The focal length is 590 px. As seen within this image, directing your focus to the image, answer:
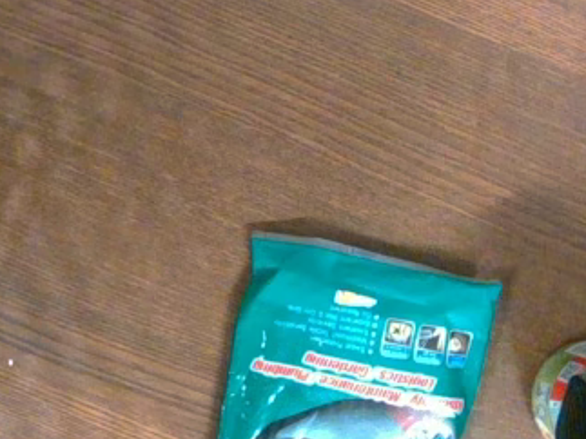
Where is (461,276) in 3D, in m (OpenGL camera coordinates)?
(0.099, -0.033, -0.349)

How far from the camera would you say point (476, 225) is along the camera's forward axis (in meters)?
0.352

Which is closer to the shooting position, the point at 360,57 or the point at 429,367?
the point at 429,367

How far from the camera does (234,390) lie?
1.060ft

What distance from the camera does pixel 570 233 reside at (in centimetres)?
35.7

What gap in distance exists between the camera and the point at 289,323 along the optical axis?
1.049 ft

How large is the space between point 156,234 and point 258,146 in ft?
0.256

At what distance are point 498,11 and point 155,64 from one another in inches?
8.31

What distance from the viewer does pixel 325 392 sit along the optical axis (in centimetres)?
31.7

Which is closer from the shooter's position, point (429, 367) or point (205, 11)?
point (429, 367)

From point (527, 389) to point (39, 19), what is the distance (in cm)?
35.8

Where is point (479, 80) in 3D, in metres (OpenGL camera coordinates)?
(0.113, 0.084, -0.358)

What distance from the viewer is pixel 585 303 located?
1.163ft

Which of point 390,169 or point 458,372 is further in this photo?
point 390,169

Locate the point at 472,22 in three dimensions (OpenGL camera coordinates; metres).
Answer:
(0.110, 0.120, -0.360)

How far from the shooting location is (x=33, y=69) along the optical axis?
0.335 meters

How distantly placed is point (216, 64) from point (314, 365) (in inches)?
7.12

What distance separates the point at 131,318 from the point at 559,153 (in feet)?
0.890

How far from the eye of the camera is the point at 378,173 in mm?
349

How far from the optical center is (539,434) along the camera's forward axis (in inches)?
13.65

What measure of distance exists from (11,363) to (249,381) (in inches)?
5.24
